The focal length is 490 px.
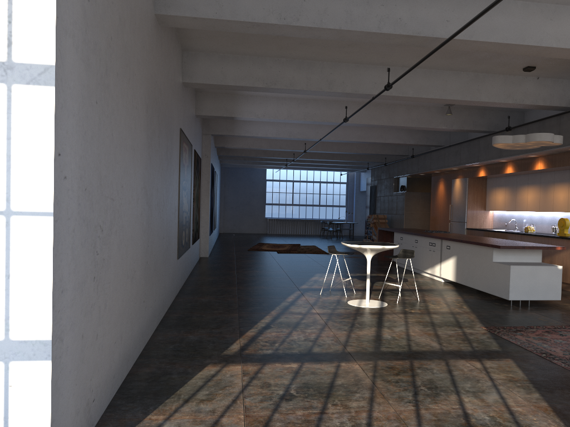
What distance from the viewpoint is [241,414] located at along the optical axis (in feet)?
11.4

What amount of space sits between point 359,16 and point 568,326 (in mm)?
4751

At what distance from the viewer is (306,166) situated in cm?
2384

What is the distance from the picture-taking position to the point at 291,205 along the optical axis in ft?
90.2

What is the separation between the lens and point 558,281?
7.88m

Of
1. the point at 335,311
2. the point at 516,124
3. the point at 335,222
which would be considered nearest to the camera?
the point at 335,311

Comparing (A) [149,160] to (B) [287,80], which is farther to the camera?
(B) [287,80]

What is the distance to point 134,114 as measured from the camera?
14.0 feet

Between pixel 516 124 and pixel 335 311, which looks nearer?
pixel 335 311

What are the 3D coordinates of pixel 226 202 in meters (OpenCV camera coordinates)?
(-4.31, -1.21, 26.85)

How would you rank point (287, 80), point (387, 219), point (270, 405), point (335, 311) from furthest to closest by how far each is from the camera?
1. point (387, 219)
2. point (287, 80)
3. point (335, 311)
4. point (270, 405)

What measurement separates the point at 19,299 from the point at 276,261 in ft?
36.2

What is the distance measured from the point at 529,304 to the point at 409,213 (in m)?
9.54

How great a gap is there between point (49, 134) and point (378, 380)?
3.20m

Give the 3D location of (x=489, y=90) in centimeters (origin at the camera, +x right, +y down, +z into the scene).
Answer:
(328, -240, 882)

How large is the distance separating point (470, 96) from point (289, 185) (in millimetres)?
19077

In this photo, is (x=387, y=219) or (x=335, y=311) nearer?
(x=335, y=311)

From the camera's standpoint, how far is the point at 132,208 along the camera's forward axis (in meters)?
4.28

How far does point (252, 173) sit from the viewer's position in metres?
27.0

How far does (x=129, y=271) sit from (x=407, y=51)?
5611 millimetres

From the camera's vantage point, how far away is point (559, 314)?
7.27 meters

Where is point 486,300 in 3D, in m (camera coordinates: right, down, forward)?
(3.05, 1.29, 8.30)

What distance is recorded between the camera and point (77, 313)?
280 centimetres
